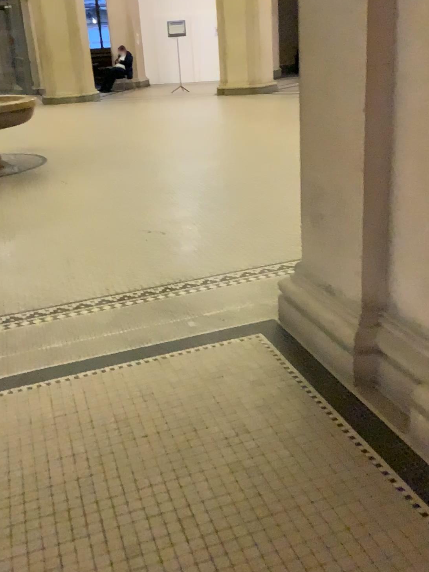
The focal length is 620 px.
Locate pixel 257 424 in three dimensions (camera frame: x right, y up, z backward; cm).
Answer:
(16, -51, -233)

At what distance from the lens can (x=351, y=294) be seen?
2.59 meters

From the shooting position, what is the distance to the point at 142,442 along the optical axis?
227 centimetres

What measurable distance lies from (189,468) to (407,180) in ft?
4.14

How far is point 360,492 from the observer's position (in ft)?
6.47

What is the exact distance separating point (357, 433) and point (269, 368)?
0.58 metres

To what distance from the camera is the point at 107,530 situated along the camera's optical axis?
1881 millimetres

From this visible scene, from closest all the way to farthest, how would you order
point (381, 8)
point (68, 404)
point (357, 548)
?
1. point (357, 548)
2. point (381, 8)
3. point (68, 404)

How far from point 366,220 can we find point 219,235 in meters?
2.12

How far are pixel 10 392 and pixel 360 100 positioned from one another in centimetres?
184

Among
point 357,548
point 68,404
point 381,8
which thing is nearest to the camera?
point 357,548

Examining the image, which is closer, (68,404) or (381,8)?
(381,8)

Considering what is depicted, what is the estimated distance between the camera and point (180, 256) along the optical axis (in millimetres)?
4125

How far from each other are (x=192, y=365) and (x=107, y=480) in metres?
0.79

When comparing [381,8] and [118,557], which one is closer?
[118,557]

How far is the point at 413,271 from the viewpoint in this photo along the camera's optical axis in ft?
7.52

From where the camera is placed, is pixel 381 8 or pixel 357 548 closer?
pixel 357 548

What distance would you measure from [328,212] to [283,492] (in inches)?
46.0

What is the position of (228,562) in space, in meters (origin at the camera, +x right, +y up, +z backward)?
(0.04, -0.75, -1.74)

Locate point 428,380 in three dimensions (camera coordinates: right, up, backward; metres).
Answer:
(0.71, -0.31, -2.12)

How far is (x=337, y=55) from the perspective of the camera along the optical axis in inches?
90.9

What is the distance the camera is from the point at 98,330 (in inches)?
125

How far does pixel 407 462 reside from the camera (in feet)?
6.77
